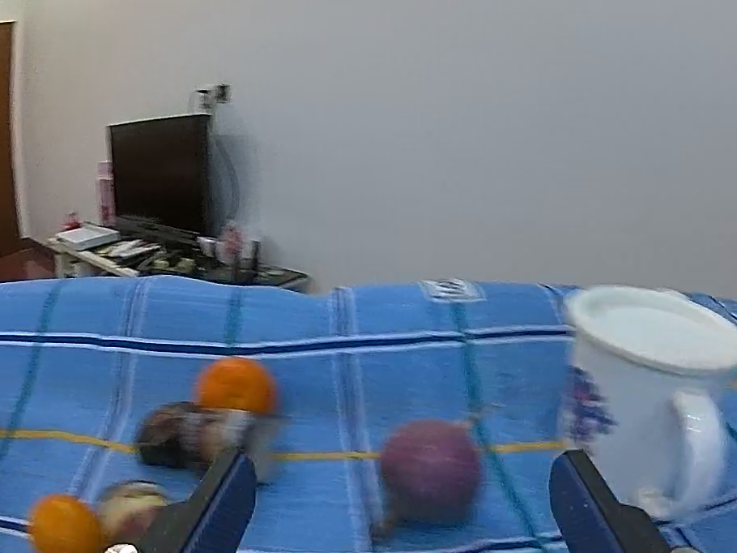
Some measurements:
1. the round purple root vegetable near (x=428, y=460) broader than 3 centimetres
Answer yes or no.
Yes
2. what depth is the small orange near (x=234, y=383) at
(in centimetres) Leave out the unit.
27.2
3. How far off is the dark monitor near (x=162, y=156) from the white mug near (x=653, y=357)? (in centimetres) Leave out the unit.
193.5
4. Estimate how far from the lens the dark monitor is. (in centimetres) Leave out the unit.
168.7
